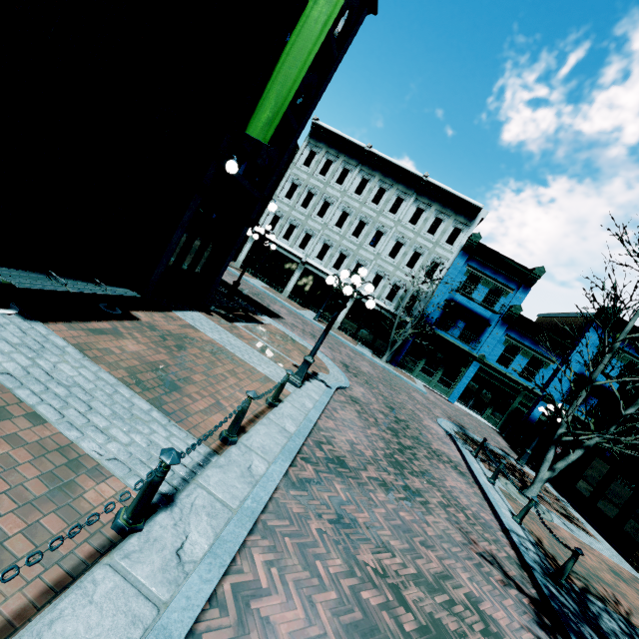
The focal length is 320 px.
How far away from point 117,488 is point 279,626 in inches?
81.6

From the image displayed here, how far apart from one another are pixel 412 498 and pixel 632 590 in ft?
25.4

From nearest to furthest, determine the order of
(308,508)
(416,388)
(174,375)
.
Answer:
(308,508)
(174,375)
(416,388)

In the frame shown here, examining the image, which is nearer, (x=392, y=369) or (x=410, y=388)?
(x=410, y=388)

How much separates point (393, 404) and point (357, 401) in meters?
3.23

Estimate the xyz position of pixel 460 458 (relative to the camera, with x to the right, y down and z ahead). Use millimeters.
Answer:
(5210, 5136, 11781)

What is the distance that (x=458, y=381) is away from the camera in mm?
24016

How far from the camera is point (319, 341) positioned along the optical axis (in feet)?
28.4

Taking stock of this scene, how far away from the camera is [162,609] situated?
8.30ft

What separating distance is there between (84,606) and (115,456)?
1.50 meters

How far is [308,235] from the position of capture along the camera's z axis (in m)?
26.7

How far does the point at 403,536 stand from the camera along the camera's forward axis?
5.44 meters

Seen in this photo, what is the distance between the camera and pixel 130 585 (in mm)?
2559

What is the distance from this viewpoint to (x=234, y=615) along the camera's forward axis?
9.55 ft

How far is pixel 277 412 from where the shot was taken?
671cm

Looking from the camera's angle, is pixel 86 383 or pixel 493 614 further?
pixel 493 614

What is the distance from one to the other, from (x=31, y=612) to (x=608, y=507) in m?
18.2

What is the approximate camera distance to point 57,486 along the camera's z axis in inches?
117

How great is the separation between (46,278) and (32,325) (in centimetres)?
92

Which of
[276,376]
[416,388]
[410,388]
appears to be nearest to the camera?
[276,376]

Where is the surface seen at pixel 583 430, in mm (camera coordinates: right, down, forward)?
(18598, 7840, 22500)

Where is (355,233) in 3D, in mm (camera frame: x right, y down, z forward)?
(2955, -7003, 25906)

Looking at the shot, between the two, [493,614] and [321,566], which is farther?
[493,614]
